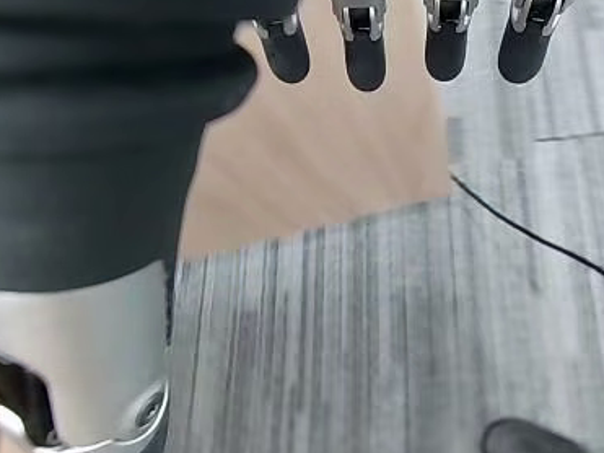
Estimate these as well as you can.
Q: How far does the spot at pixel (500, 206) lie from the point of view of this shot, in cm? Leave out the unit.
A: 63.8
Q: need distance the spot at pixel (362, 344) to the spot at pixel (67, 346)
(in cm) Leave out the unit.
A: 59.1
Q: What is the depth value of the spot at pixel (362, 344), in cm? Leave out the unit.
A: 63.9
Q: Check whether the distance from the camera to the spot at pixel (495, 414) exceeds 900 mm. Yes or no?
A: No.
